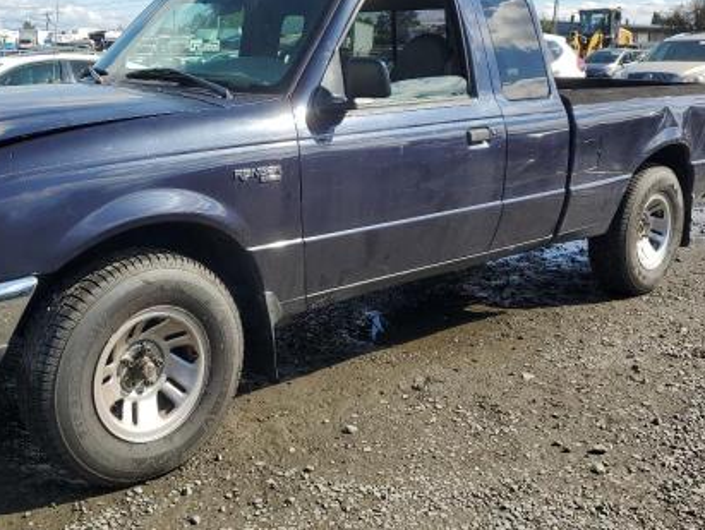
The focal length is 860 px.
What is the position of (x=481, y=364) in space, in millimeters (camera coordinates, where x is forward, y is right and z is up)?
(4703, 685, -532)

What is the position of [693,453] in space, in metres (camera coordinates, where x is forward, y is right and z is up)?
(3.79, 1.44, -0.79)

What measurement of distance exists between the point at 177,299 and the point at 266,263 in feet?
1.57

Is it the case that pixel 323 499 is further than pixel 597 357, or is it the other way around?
pixel 597 357

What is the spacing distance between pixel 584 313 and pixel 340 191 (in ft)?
8.26

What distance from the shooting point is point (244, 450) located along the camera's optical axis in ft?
12.0

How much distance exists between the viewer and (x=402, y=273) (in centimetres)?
421

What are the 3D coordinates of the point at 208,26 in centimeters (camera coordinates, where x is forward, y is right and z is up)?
(416, -71, 118)

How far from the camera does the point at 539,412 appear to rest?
4.15 metres

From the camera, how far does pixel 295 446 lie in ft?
12.1

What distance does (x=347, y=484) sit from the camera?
3.40m

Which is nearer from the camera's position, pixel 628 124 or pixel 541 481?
pixel 541 481

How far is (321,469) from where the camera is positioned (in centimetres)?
351

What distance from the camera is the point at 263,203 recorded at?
3.49 meters

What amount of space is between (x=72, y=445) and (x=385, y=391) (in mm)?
1717

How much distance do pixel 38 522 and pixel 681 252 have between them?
587cm

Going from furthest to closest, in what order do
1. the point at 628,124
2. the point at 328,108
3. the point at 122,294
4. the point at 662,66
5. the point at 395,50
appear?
the point at 662,66
the point at 628,124
the point at 395,50
the point at 328,108
the point at 122,294

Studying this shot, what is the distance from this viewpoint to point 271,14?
400cm

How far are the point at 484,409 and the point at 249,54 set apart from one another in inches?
78.7

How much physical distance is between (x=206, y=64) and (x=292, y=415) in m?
1.70

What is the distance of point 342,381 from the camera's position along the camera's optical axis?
440cm

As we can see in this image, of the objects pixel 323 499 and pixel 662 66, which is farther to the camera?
pixel 662 66

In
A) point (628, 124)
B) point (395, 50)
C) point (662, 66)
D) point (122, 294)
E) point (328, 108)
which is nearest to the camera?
point (122, 294)
